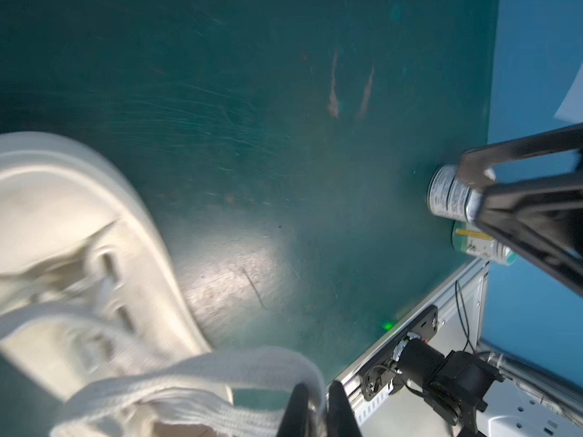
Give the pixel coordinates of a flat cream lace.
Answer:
(227, 369)

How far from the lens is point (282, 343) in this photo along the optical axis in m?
0.323

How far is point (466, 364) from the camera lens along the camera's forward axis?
1.243 ft

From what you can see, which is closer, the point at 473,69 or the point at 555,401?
the point at 473,69

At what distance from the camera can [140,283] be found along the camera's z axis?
180 mm

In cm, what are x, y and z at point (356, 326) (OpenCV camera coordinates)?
(9.7, 14.8, 39.1)

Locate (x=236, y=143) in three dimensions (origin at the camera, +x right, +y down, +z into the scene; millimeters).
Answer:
(-45, -57, 239)

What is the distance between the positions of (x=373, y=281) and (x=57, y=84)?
0.363 m

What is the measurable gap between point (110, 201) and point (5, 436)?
18.3 cm

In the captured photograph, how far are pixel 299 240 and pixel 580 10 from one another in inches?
18.12

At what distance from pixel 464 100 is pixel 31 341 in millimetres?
509

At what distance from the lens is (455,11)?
333 mm

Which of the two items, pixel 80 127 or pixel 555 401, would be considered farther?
pixel 555 401

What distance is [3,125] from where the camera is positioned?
0.565 feet

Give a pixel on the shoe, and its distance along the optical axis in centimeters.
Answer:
[35, 203], 14.8 centimeters

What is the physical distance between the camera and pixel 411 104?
334 millimetres

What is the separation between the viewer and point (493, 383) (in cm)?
35.1

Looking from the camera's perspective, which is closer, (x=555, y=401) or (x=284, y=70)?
(x=284, y=70)

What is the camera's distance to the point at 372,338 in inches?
16.58
